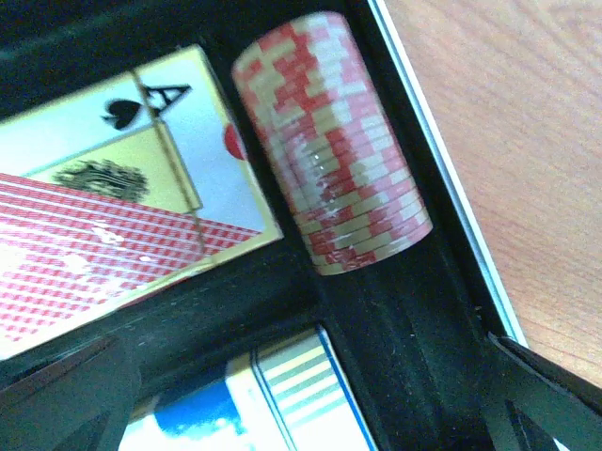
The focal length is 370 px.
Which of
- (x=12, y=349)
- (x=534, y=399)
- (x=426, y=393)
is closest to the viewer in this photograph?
(x=534, y=399)

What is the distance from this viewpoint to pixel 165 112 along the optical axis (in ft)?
0.361

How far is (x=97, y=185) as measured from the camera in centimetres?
10.8

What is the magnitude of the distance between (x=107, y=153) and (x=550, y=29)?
18.0 cm

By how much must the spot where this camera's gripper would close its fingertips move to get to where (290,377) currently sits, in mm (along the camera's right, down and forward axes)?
(-5, 14, 19)

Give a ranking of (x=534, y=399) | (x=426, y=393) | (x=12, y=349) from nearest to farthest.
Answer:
(x=534, y=399) < (x=12, y=349) < (x=426, y=393)

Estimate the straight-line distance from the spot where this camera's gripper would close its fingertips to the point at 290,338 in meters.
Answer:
0.024

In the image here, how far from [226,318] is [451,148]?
109 millimetres

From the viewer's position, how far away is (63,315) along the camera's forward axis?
10.9 centimetres

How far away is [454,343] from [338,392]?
2.03 inches

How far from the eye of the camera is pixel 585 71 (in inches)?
6.13

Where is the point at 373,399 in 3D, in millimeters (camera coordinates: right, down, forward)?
(26, 63, 131)

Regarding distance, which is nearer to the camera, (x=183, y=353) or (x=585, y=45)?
(x=183, y=353)

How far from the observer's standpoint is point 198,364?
0.400 ft

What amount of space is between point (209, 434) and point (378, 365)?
0.200 feet

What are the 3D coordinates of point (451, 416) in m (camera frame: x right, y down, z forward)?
(0.057, 0.073, 0.140)

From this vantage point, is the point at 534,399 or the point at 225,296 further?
the point at 225,296

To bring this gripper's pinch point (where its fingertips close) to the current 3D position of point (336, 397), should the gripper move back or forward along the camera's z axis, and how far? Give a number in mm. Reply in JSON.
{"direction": "forward", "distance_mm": 21}

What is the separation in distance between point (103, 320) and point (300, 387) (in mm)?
65

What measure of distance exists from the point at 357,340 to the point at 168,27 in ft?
0.391

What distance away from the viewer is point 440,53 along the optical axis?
0.486 ft

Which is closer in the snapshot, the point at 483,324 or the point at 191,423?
the point at 191,423

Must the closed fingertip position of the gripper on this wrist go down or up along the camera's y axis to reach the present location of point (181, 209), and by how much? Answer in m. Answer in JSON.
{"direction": "up", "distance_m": 0.038}

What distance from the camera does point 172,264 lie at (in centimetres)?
11.2

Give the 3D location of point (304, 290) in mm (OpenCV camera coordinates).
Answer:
(1, 23, 126)

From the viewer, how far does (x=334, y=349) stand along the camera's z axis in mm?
119

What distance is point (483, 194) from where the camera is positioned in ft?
0.493
